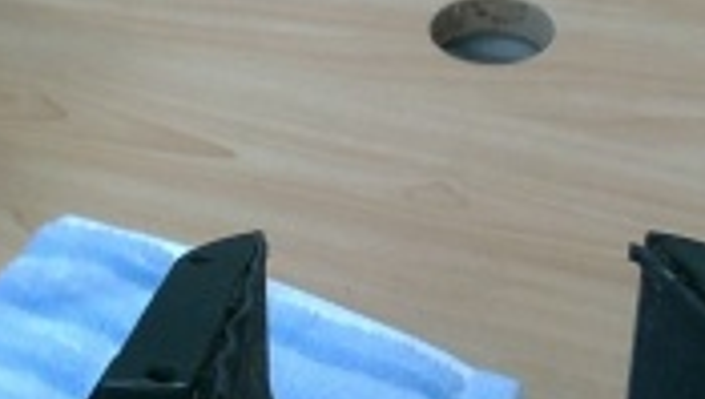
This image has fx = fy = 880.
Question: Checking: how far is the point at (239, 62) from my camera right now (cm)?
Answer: 34.6 cm or so.

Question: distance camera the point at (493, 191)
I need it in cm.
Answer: 28.4 cm, roughly.

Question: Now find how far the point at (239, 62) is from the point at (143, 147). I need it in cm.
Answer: About 5.7 cm apart.

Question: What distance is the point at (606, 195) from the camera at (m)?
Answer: The depth is 0.279 m.

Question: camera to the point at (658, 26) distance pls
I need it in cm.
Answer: Its depth is about 34.5 cm.

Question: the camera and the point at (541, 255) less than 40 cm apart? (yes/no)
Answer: yes

